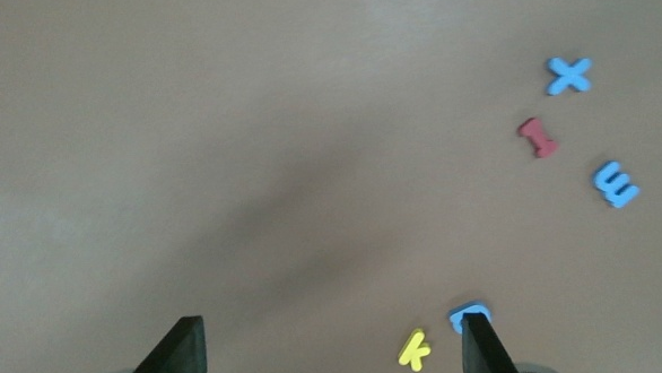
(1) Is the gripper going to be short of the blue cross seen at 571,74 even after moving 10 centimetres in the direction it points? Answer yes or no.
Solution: Yes
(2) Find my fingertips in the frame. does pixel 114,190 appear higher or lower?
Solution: Higher
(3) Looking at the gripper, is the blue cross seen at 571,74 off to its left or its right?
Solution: Right
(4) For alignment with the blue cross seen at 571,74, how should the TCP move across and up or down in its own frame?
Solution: 17.5 centimetres to the right, 10.7 centimetres up
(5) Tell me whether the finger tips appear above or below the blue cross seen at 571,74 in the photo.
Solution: Below
